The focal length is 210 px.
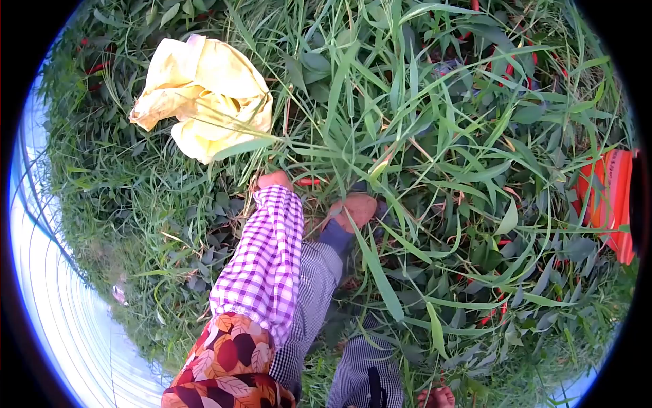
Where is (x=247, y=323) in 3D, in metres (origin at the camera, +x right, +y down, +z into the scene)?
(-0.078, 0.115, 0.166)

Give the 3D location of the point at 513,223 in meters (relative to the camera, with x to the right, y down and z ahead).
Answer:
(0.275, 0.028, 0.216)

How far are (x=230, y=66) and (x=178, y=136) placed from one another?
0.720ft

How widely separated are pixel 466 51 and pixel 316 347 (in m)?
0.98

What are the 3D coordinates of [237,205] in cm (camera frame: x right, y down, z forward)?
(-28.0, 0.4, 60.0)

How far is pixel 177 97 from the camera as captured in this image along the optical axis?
0.29 metres

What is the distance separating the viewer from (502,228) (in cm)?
22.2

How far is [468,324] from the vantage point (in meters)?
0.40

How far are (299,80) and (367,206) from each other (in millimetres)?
286

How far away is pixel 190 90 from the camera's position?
309 mm

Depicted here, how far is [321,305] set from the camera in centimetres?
43.4

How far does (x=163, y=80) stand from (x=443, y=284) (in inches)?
25.78

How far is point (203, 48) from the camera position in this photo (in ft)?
0.77

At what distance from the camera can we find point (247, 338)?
151 mm

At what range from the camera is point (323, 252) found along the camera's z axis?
45.6 cm

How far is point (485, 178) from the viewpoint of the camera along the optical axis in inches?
8.54

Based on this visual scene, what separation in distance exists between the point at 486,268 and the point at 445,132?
0.23 metres
